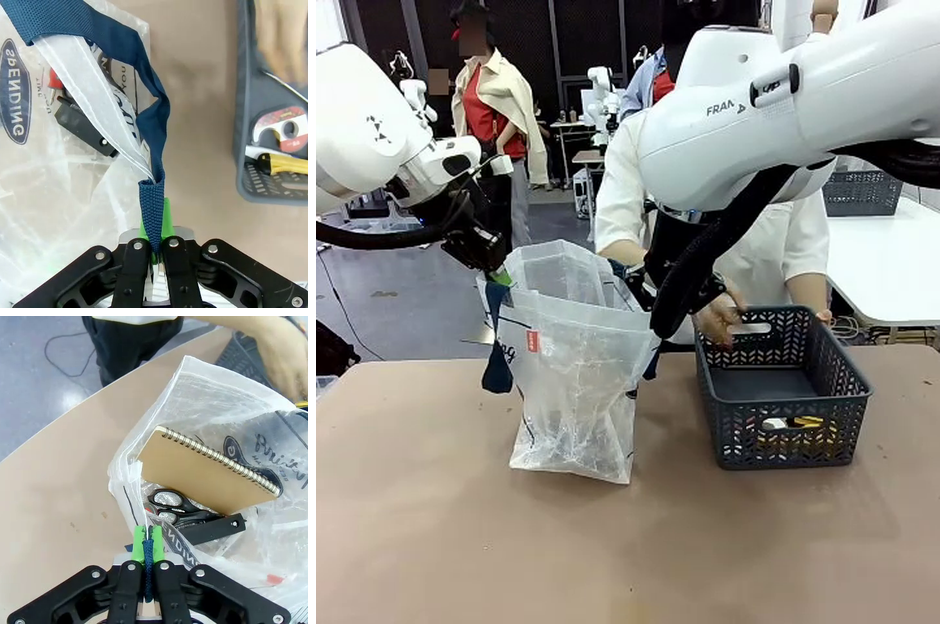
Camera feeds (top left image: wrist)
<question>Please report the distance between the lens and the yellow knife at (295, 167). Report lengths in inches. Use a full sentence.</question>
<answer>The yellow knife at (295, 167) has a depth from the camera of 11.9in.</answer>
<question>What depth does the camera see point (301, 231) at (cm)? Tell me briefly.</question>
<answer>Point (301, 231) sits 35.6cm from the camera.</answer>
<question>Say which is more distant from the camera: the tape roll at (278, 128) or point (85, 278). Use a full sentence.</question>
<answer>Between the tape roll at (278, 128) and point (85, 278), the more distant from the lens is the tape roll at (278, 128).</answer>
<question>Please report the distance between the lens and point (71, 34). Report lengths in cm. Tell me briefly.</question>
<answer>From the viewpoint of this photo, point (71, 34) is 8.6cm away.</answer>
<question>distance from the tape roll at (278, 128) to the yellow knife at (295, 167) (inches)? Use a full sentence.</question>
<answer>The estimated distance from the yellow knife at (295, 167) to the tape roll at (278, 128) is 2.6in.</answer>
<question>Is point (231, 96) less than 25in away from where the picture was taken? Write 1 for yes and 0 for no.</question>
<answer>1</answer>
